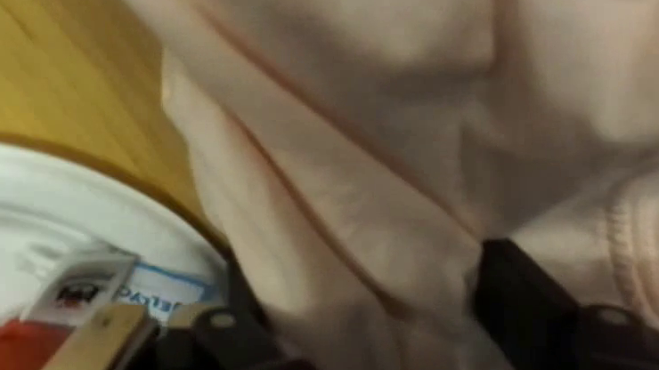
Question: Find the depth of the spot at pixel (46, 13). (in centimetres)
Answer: It's 13.3 cm away.

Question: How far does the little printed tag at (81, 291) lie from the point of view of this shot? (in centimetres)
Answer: The little printed tag at (81, 291) sits about 15.1 cm away.

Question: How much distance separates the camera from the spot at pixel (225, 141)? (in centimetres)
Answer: Depth: 14.3 cm.

